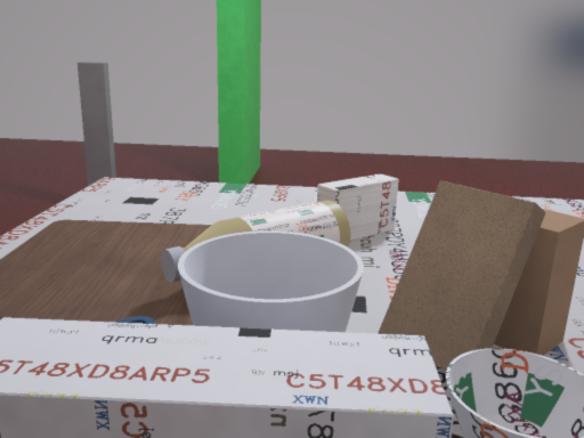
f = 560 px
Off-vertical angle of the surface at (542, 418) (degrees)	27 deg
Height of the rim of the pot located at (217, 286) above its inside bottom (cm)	6 cm
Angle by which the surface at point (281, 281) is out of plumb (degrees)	12 deg
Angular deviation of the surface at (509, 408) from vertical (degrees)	28 deg
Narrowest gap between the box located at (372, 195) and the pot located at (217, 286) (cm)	16 cm
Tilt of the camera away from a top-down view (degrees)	72 deg
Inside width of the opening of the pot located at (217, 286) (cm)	13 cm
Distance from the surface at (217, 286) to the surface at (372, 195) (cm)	27 cm
